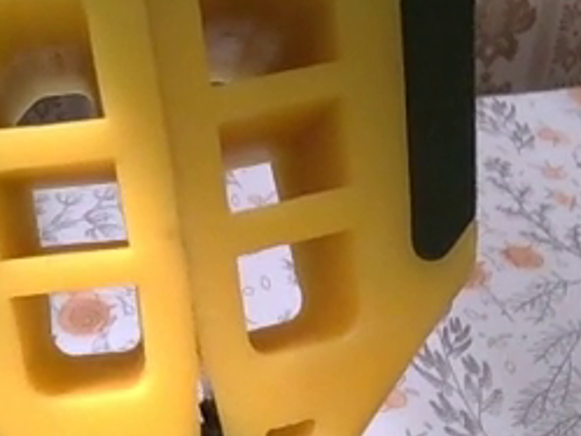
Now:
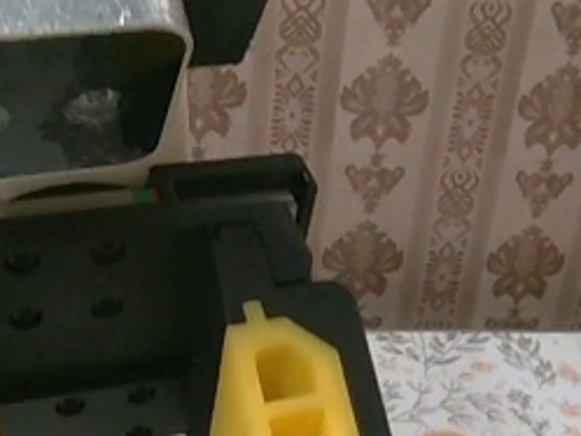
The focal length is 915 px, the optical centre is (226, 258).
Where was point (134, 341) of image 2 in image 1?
moved
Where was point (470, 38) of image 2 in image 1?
out of view
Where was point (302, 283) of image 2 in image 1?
moved
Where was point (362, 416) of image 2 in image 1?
moved
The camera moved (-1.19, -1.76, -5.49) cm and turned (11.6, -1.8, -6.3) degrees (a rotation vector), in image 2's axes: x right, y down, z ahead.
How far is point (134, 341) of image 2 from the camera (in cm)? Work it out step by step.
Same point in image 1: it moved, so can't triangulate
Estimated depth: about 19.1 cm
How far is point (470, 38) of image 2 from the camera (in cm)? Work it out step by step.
Same point in image 1: out of view, so can't triangulate
Estimated depth: about 68.6 cm
